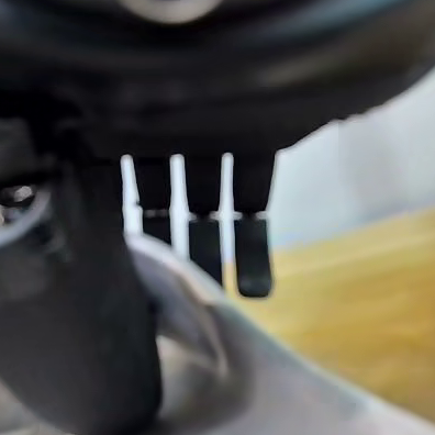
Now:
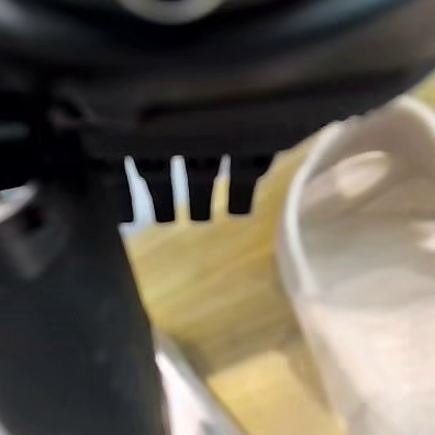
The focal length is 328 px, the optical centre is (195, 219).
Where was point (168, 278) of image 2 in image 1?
[266, 306]
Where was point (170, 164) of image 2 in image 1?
on the gripper
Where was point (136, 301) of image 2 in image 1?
on the gripper
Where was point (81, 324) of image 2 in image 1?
on the gripper
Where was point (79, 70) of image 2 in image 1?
on the gripper
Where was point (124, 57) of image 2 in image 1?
on the gripper
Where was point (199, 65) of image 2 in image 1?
on the gripper
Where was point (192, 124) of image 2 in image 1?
on the gripper
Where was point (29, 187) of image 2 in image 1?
on the gripper
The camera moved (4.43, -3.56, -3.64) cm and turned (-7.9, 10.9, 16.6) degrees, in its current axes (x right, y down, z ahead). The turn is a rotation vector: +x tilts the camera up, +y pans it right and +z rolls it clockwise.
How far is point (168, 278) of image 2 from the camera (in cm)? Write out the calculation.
Same point in image 1: (266, 306)
Lens distortion: small
Corrected for the turn = (266, 306) rotated by (7.9, -10.9, -16.6) degrees = (217, 244)
Shift in x = 217 - 168 = 49 px
Pixels from centre = 217 - 195 = 22 px
Depth = (focal length × move right - pixels from centre × move ahead) / shift = (328 × 4.43 - 22 × (-3.64)) / 49 = (1453.04 - (-80.08)) / 49 = 1533.12 / 49 = 31.3 cm
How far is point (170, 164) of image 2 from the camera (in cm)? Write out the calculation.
Same point in image 1: it moves with the camera, so can't triangulate
Depth ≈ 8.6 cm
